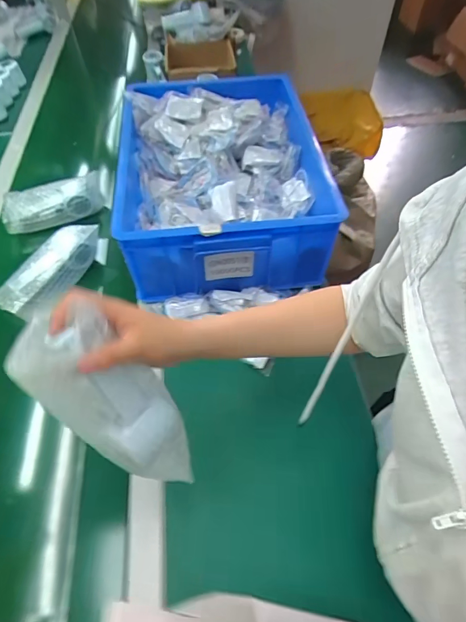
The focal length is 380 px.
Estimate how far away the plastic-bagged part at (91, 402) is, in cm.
33.3
